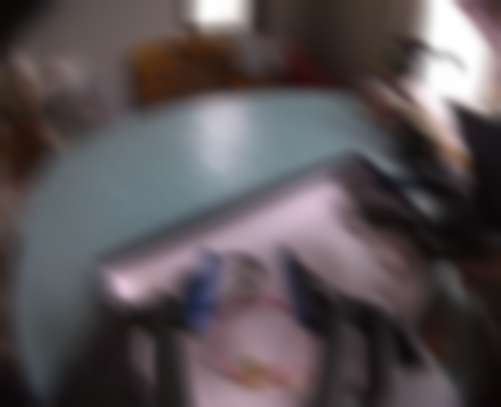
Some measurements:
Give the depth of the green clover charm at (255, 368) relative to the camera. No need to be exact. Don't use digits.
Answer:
Ten centimetres
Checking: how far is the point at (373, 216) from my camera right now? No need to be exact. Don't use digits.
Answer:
Fourteen centimetres
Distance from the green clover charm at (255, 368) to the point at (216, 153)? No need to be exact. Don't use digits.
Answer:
Twenty-five centimetres
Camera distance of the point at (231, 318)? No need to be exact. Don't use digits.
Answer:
Thirteen centimetres
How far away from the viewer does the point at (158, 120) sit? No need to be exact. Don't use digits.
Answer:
Thirty-two centimetres
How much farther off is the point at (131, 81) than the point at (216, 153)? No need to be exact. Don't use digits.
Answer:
Forty-nine centimetres
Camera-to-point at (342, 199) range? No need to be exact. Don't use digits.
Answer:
Twenty-one centimetres
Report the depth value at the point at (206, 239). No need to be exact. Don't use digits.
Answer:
Sixteen centimetres
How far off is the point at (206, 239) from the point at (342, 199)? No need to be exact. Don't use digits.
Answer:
Sixteen centimetres
